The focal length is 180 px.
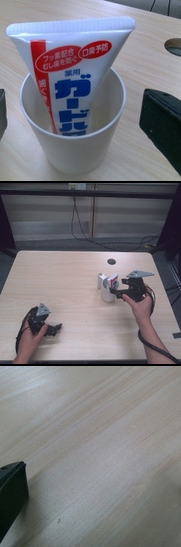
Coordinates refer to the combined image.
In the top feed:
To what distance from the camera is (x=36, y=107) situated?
0.151 meters

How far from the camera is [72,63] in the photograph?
0.297 feet

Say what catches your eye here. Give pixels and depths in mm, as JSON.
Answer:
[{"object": "cup", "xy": [74, 152], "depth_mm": 127}]

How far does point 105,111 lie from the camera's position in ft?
0.567

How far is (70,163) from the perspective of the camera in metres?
0.151

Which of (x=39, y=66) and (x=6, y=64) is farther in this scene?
(x=6, y=64)

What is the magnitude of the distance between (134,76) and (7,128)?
18.8 centimetres

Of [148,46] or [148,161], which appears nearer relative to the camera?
[148,161]

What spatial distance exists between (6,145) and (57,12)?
1.024 feet

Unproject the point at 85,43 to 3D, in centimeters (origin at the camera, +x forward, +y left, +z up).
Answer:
(8.6, 0.3, 2.2)

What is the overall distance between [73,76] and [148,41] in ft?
0.872

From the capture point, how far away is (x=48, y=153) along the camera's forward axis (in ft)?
0.499

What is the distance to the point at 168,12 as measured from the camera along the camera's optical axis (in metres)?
1.336

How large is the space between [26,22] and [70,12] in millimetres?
98

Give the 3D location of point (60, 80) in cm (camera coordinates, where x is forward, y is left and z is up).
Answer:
(9.6, 1.6, 0.5)

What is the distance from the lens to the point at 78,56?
0.089m

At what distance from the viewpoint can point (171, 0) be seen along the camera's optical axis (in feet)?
4.196

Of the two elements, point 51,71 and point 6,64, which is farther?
point 6,64
